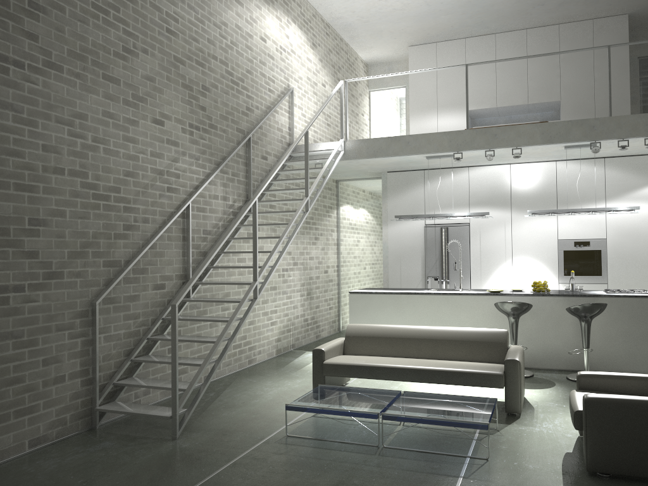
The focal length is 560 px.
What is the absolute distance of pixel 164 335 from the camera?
582cm

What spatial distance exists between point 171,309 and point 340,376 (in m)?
1.97

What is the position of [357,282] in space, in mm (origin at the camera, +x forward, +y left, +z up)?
(10899, -645, -768)

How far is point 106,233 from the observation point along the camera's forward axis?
5.23 meters

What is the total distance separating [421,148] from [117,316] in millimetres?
4979

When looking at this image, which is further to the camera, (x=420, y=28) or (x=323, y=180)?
(x=420, y=28)

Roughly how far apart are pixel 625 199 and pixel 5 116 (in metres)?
8.33

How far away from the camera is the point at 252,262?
782 cm

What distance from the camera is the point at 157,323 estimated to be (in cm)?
579

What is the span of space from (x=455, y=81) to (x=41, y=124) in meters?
9.08

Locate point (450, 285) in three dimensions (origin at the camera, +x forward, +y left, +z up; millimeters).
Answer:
(9560, -2161, -728)

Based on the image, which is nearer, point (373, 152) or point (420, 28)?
point (373, 152)

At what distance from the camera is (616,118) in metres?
7.37

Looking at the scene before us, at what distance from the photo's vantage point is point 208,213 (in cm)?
683

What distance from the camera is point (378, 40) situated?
11.7 metres

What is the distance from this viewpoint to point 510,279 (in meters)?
9.25

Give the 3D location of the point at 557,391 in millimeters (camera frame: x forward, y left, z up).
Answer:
(6133, -2548, -1622)

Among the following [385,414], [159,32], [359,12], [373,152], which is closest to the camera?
[385,414]

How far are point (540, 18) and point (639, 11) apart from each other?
1761mm

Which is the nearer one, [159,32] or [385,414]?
[385,414]

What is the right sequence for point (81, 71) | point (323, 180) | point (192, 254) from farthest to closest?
point (323, 180) > point (192, 254) > point (81, 71)

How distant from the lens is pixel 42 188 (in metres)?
4.57

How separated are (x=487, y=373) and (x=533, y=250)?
446cm
